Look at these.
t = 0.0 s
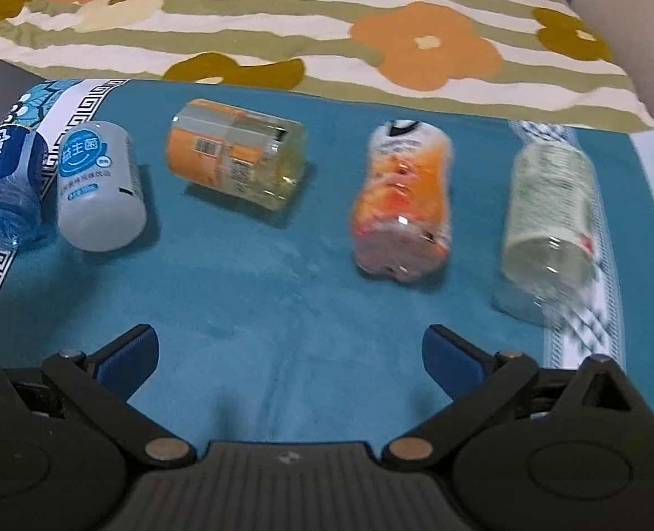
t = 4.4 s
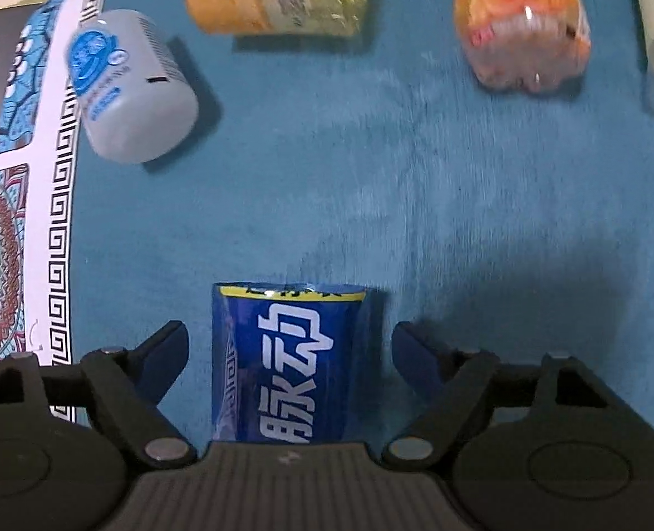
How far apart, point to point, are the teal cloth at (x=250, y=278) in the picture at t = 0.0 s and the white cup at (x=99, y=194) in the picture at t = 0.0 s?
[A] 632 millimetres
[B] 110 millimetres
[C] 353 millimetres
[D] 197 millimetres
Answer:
B
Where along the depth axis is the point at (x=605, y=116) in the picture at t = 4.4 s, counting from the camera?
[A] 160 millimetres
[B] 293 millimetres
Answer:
A
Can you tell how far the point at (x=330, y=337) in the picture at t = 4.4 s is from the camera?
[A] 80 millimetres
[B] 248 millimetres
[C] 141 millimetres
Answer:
C
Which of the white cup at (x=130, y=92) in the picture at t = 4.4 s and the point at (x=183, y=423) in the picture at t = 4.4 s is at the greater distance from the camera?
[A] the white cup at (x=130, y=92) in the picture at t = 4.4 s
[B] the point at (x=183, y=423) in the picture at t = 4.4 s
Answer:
B
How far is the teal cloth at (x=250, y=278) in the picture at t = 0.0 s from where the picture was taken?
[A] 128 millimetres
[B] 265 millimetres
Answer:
B
